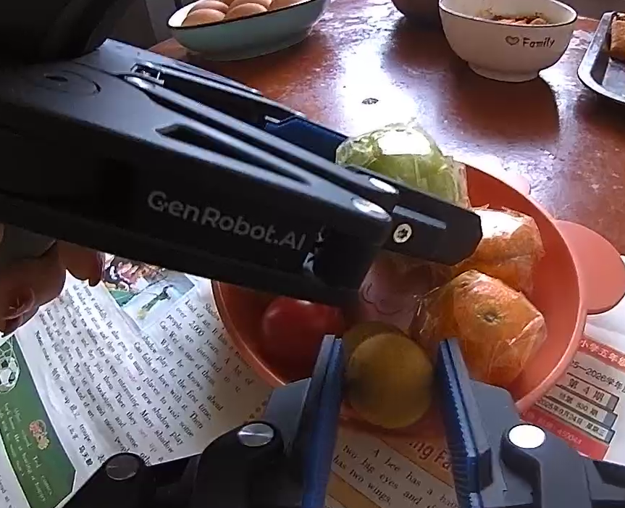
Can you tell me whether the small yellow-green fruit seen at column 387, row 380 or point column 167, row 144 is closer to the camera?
point column 167, row 144
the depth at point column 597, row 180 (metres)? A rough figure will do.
0.22
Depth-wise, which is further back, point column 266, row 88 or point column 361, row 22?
point column 361, row 22
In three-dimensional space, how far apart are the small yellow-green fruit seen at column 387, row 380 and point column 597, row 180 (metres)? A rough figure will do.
0.19
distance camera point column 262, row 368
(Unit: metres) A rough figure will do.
0.14
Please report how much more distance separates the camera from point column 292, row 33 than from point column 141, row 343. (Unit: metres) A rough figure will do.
0.22
